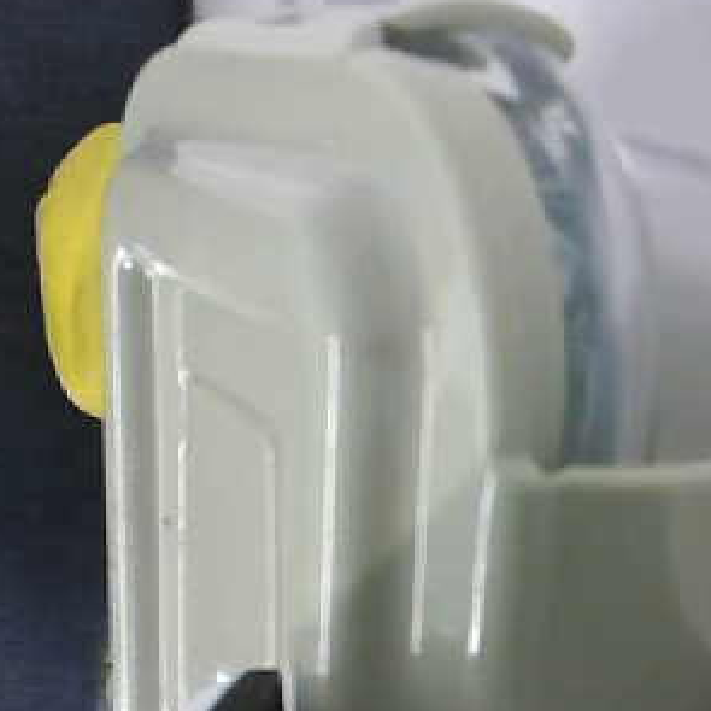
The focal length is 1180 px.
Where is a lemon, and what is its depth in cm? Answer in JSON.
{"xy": [78, 271], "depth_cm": 25.1}
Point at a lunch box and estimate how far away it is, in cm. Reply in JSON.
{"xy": [430, 449], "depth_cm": 9.4}
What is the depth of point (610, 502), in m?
0.09
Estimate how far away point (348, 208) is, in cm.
9.8
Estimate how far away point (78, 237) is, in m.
0.25
